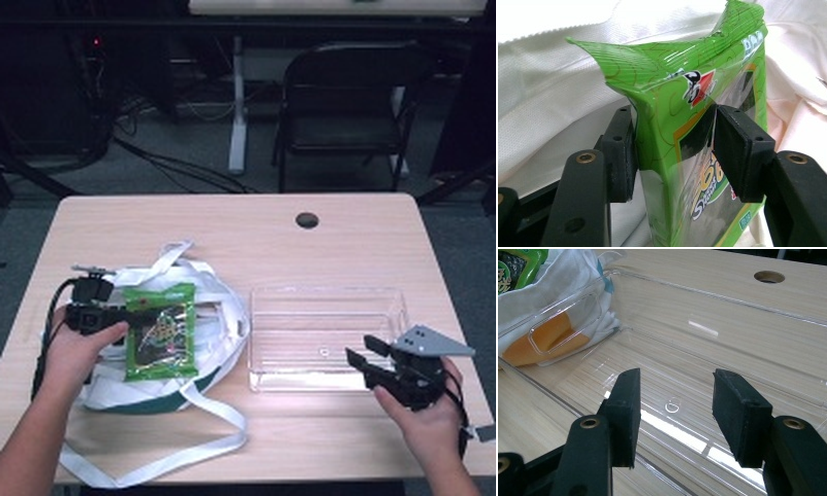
The spot at pixel x=799, y=305 is how far from the camera?
a. 31.9 cm b. 65.2 cm
a
Please tell me the depth of the spot at pixel x=791, y=406 as seen from the camera.
a. 20.5 cm b. 44.7 cm
a
distance the spot at pixel x=799, y=305 and the spot at pixel x=536, y=307
a. 19.7 cm b. 33.4 cm
b
